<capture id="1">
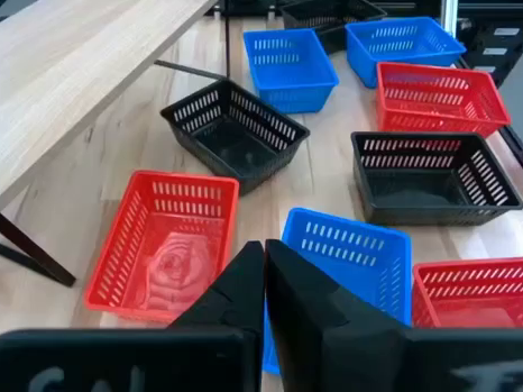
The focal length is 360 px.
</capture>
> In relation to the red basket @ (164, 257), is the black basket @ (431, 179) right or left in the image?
right
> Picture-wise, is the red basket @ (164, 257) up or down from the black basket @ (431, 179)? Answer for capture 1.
down
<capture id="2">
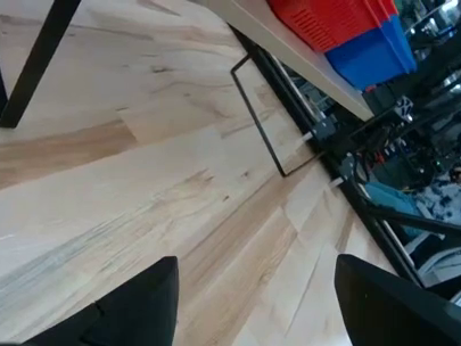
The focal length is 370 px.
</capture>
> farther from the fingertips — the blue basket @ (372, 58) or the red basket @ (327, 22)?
the blue basket
